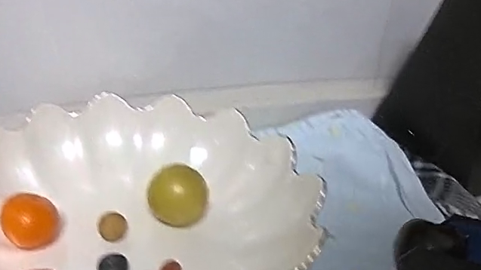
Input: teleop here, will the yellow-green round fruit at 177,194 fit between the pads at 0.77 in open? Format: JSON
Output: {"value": false}
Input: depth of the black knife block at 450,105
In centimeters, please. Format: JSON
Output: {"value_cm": 42.9}
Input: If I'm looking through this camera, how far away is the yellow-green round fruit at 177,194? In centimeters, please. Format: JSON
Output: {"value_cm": 35.0}
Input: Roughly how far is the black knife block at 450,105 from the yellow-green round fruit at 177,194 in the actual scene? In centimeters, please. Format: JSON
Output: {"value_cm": 30.5}
